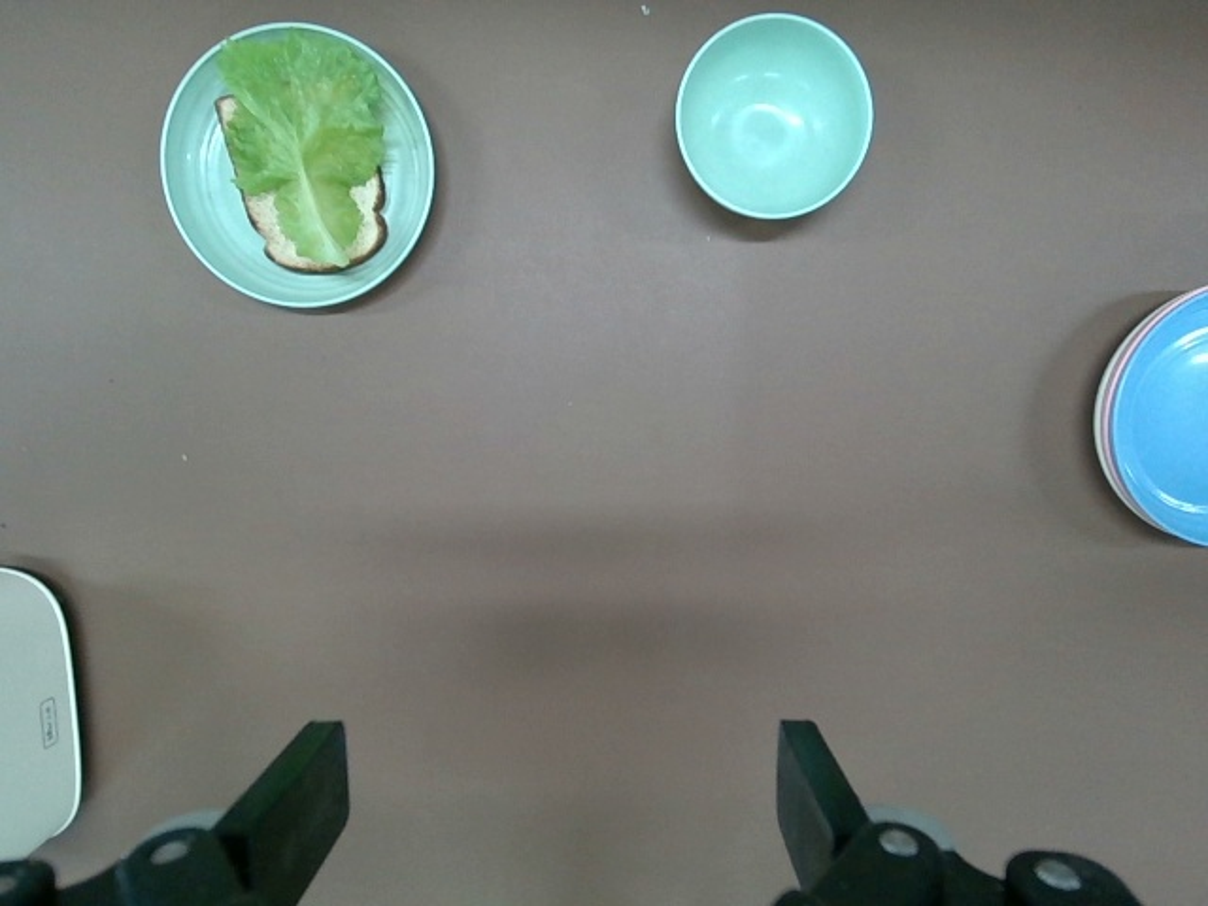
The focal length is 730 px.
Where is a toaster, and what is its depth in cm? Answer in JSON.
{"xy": [34, 704], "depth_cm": 55.3}
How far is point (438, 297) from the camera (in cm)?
56.0
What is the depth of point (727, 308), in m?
0.559
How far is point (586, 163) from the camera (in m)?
0.547
